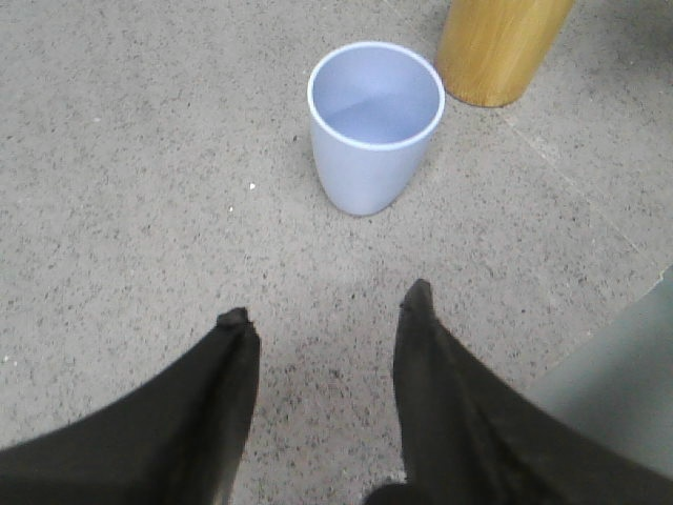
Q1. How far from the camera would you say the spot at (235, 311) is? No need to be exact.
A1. 11 cm

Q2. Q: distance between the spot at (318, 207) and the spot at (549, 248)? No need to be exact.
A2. 17 cm

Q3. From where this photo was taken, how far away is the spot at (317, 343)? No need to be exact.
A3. 34 cm

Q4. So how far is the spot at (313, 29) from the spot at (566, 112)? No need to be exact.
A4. 23 cm

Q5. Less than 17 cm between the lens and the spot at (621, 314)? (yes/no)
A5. no

